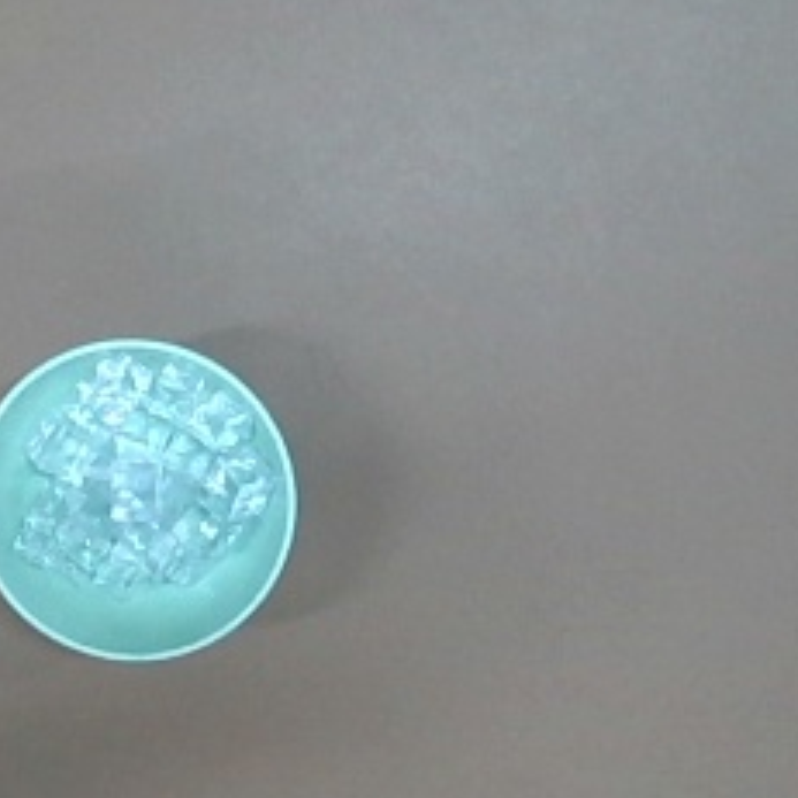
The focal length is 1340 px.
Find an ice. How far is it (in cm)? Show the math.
Pixel: (136, 481)
Endpoints: (72, 571), (218, 387)
Size in pixels = √((218 - 72)² + (571 - 387)²) = 235 px
Real size ≈ 10.4 cm
Depth = focal length × real size / size in pixels = 1340 × 10.4 / 235 = 59.3 cm
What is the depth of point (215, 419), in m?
0.578
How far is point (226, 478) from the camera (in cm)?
58.3
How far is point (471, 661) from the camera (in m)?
0.625
